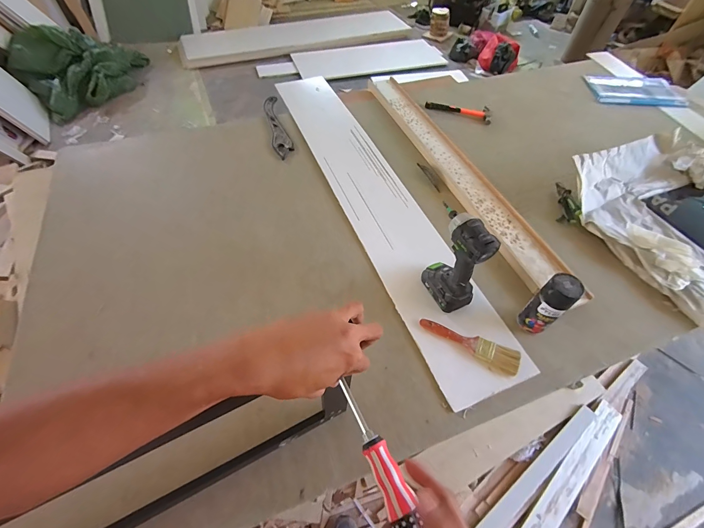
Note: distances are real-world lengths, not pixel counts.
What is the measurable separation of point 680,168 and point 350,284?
1.141 m

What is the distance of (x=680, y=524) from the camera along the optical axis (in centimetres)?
115.8

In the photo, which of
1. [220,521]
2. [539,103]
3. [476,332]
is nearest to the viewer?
[220,521]

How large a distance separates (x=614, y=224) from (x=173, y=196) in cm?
127.9

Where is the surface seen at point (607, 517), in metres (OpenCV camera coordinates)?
(0.898, 0.890, 1.163)

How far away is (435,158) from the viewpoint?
1.085m

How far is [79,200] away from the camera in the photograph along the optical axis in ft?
3.093

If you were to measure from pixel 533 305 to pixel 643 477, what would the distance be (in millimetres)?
1108

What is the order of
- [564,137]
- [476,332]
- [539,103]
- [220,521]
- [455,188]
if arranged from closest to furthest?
[220,521], [476,332], [455,188], [564,137], [539,103]

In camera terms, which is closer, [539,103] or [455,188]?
[455,188]

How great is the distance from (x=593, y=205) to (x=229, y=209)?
1073 mm

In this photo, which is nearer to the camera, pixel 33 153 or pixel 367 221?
pixel 367 221

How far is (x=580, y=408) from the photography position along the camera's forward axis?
4.354ft

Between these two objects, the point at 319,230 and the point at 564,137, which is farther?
the point at 564,137

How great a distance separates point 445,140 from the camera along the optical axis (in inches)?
44.81

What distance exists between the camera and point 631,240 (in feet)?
2.884

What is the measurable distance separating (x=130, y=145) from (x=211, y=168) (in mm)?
295

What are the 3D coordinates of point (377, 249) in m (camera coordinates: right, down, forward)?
(0.068, -0.039, 0.883)

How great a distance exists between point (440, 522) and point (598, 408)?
4.794ft

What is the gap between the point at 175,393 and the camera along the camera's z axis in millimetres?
255

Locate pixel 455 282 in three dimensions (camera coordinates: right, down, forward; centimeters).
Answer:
(22.9, 4.0, 73.4)

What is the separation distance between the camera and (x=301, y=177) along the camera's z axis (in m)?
1.050

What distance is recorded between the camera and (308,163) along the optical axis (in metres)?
1.083
